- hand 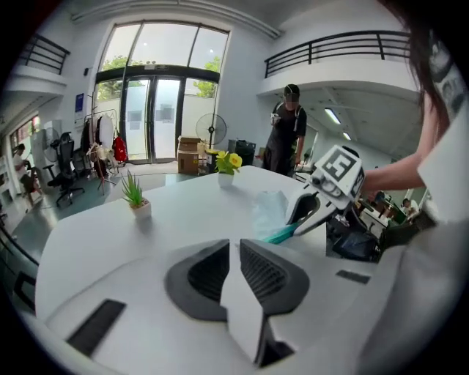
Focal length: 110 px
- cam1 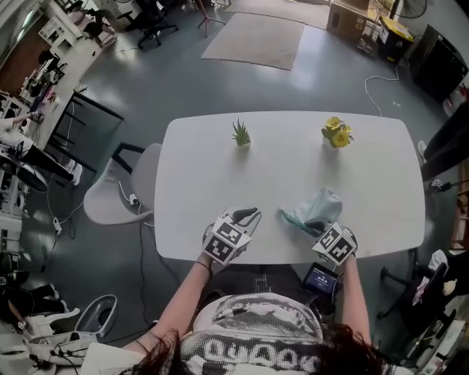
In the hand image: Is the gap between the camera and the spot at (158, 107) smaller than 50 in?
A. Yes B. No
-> B
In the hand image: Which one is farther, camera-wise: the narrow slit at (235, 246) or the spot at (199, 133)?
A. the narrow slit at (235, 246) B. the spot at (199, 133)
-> B
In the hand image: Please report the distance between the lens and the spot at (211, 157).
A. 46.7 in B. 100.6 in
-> B
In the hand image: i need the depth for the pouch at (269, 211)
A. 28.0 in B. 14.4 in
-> B
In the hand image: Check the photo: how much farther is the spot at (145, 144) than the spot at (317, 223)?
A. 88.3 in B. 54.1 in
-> A
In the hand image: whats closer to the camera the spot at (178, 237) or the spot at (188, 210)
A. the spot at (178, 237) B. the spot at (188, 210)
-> A
